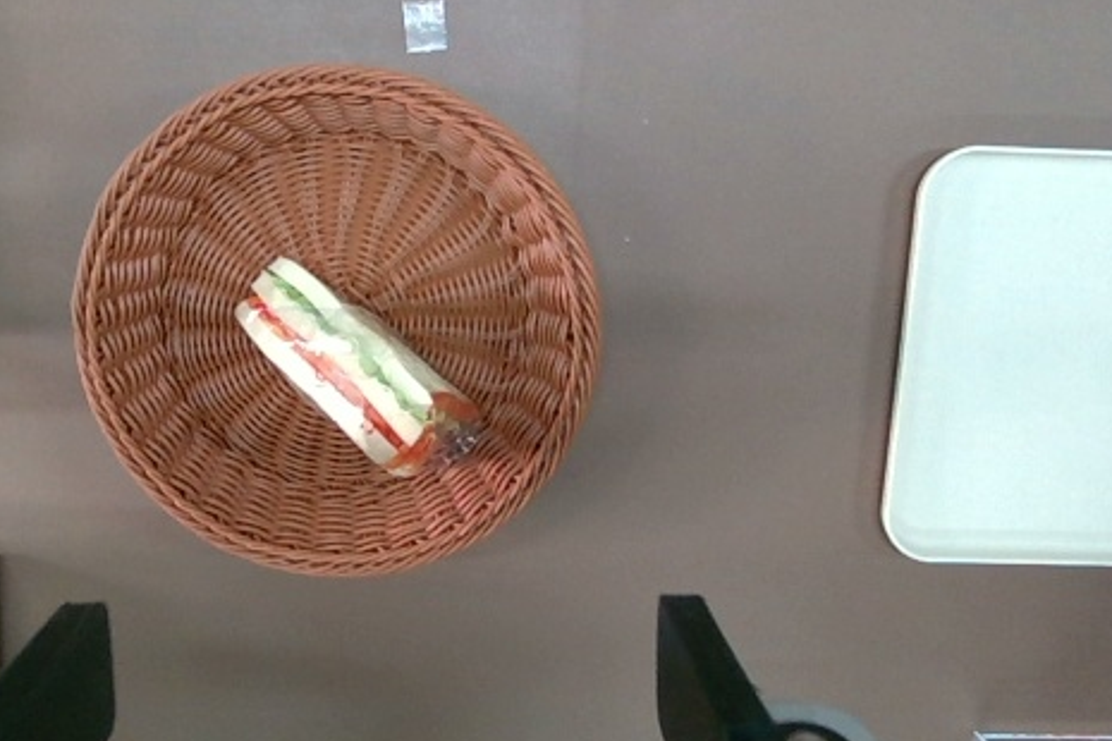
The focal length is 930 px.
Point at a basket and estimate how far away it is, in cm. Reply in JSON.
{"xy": [357, 173], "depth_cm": 54.9}
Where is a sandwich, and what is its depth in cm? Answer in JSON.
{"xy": [352, 366], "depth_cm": 48.5}
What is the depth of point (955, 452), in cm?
58.3
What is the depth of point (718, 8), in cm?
54.6
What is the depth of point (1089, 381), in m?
0.575
